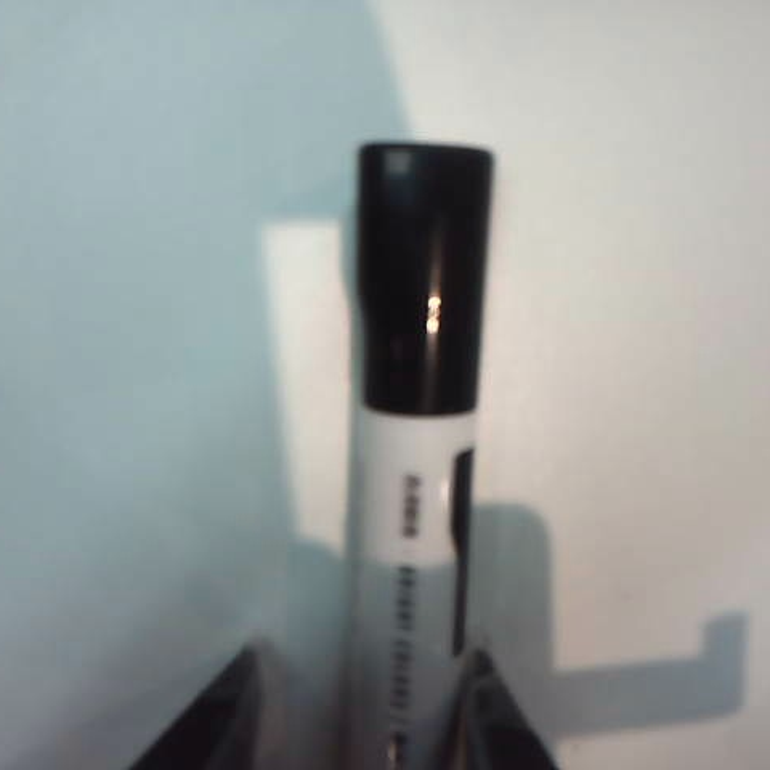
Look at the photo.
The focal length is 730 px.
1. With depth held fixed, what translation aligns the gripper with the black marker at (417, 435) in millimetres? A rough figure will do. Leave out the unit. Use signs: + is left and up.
[-8, +39]
